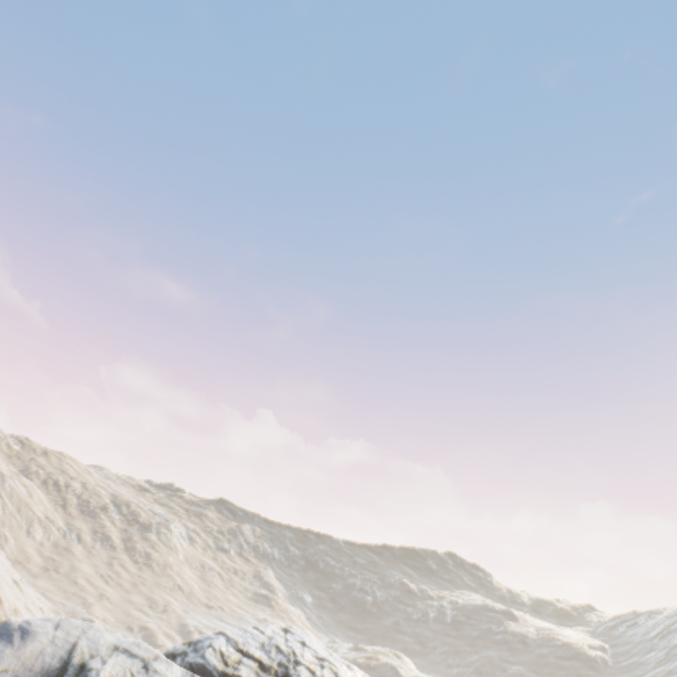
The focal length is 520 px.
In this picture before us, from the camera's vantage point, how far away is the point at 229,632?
83.4 ft

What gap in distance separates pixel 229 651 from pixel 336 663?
659cm

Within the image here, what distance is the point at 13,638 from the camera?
54.0 ft

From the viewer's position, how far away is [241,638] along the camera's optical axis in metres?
25.3

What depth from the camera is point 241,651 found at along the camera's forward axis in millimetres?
23900

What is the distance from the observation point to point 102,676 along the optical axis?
51.9 feet

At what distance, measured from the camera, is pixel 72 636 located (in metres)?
18.0

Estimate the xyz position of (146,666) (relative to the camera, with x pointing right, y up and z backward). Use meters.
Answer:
(-6.93, -11.90, -17.72)

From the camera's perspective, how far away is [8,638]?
16.4 m

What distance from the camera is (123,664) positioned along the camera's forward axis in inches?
679

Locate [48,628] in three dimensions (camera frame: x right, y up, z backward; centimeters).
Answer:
(-1041, -1050, -1774)

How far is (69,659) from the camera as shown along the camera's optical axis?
16.7m

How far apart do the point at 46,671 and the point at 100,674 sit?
6.01 feet

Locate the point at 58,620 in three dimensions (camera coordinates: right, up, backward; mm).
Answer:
(-10440, -10597, -18452)
